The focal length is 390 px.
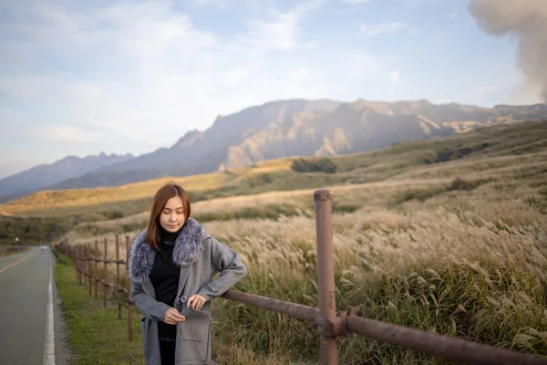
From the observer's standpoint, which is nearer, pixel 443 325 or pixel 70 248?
pixel 443 325

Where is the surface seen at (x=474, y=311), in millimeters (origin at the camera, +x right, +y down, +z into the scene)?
(2366, 1518, 4633)

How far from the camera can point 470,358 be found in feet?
4.35

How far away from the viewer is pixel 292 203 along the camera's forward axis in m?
33.5

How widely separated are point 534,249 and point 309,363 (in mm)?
3077

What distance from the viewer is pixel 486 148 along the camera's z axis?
54031 millimetres

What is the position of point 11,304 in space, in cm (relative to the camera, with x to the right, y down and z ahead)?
(-703, 326, 1055)

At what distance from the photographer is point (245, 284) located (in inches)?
264

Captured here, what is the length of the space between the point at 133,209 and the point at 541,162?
229 feet

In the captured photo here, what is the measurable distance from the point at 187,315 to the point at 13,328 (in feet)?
22.9

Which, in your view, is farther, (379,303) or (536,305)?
(379,303)

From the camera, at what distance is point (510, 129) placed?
5712cm

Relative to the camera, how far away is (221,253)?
3.07 m

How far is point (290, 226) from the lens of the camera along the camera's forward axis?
1009 centimetres

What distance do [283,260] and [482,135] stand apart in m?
75.2

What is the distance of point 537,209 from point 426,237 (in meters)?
4.69

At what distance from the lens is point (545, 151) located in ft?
87.9

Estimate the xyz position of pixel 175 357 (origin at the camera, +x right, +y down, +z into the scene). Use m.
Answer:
(-0.70, 1.25, 2.81)

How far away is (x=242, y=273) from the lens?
2998mm

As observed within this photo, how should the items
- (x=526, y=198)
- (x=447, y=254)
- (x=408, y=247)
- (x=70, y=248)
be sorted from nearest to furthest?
(x=447, y=254) < (x=408, y=247) < (x=526, y=198) < (x=70, y=248)

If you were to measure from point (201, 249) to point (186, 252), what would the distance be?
0.16 meters

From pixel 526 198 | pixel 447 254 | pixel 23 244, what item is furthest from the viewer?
pixel 23 244

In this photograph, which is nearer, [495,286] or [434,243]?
[495,286]
